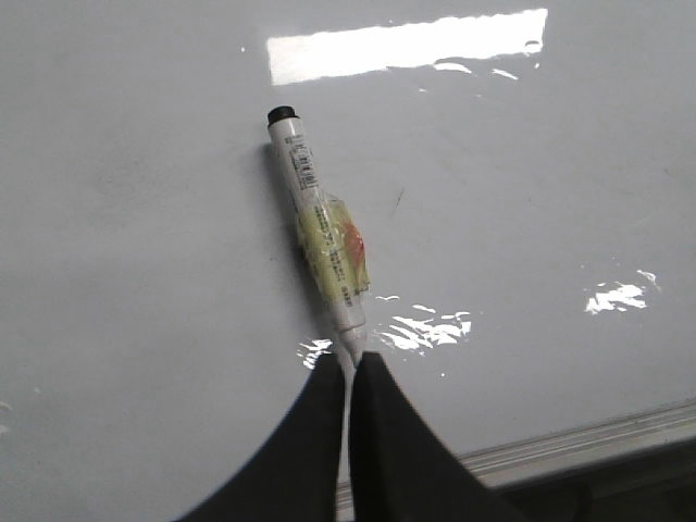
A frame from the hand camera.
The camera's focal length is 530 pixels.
Point [426, 171] is how far from the camera? A rough figure will do. Tell me briefly. -> Point [426, 171] sits about 28cm away.
Can you tell how far point [66, 356] is from the camera? A rough figure will do. Tell me briefly. -> About 24cm.
Does point [182, 151] fall at a range of less than 11cm from the camera? -> No.
How far apart are point [66, 356] and point [638, 378] in real space, point to point? A rough figure will do. Tell me briefly. -> approx 28cm
closer one? point [23, 47] / point [569, 26]
Tell me briefly. -> Point [23, 47] sits closer.
What is the depth value of point [409, 138]? A rough figure will do. Tell me briefly. -> That's 28cm.
Checking: how far is point [638, 378] from my camera right now? A rough figure will do. Tell me briefly. -> Somewhere near 28cm.
